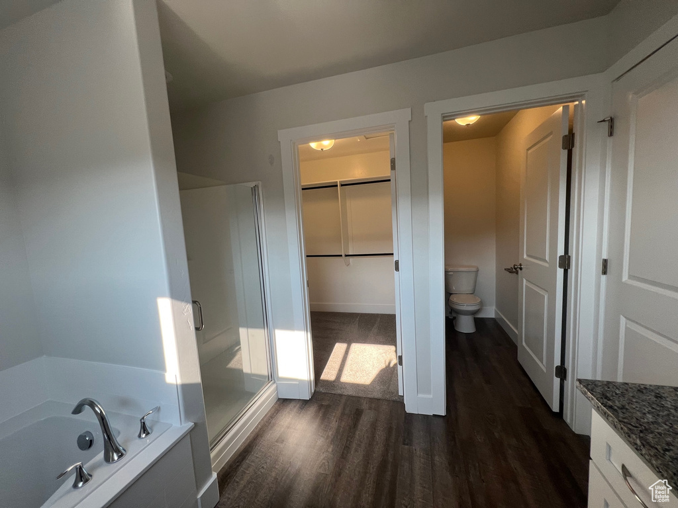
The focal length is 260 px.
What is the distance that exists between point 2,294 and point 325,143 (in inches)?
96.7

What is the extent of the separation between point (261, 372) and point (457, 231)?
296 centimetres

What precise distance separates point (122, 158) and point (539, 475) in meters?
2.55

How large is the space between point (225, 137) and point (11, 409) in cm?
204

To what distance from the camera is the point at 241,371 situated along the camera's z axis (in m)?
2.11

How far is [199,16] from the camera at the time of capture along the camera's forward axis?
4.14 ft

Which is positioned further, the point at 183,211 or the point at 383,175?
the point at 383,175

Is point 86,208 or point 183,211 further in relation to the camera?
point 183,211

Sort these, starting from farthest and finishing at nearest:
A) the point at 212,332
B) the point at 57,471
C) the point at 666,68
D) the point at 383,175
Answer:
the point at 383,175, the point at 212,332, the point at 57,471, the point at 666,68

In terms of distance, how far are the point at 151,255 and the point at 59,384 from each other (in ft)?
3.54

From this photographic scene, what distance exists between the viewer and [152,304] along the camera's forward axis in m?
1.19

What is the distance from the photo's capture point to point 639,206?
47.9 inches

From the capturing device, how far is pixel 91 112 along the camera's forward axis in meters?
1.17

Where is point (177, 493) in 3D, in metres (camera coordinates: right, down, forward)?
(-0.71, 1.06, 1.17)

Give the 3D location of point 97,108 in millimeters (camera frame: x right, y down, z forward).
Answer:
(-1054, -638, 1154)

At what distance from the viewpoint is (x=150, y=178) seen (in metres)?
1.12

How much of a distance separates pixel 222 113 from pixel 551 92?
2.20 metres

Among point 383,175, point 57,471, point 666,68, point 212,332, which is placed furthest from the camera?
point 383,175

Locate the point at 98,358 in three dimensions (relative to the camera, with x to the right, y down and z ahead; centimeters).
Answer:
(-122, 54, 135)

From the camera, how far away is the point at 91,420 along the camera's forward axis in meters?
1.34

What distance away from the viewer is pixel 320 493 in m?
1.38

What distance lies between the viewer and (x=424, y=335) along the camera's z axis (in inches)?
72.4

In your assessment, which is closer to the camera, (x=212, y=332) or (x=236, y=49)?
(x=236, y=49)
